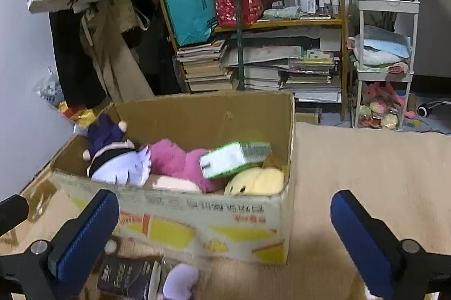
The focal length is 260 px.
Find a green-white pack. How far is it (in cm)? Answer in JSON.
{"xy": [232, 159], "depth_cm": 25.1}
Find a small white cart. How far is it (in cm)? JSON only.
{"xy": [385, 59], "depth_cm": 67.3}
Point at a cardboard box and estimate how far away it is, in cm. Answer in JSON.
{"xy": [184, 217], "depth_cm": 19.4}
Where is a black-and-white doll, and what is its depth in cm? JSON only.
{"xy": [120, 163], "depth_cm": 24.8}
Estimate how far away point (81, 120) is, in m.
1.071
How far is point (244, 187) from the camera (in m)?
0.221
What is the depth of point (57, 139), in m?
1.123
